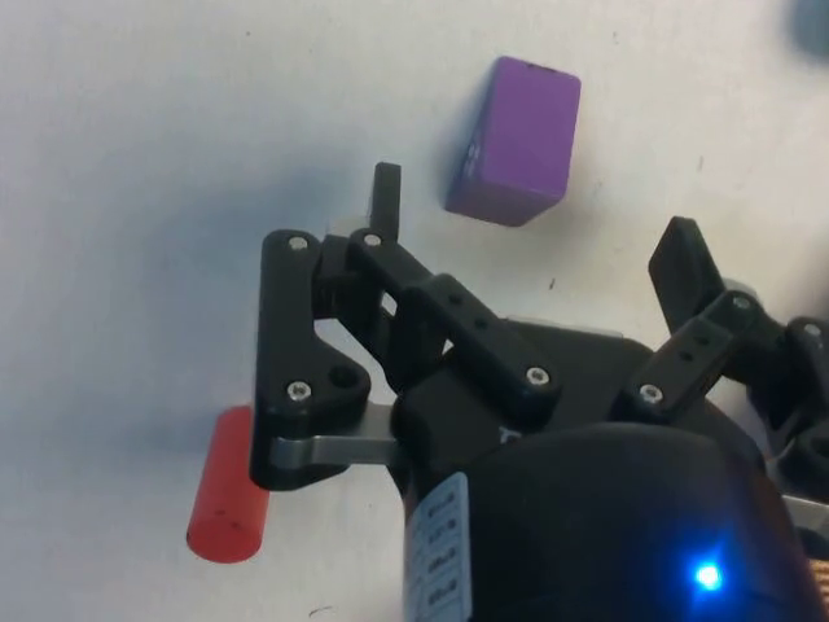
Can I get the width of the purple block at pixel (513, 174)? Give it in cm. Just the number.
3.2
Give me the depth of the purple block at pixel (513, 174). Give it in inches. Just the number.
9.6
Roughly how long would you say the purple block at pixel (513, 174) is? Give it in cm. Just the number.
5.5
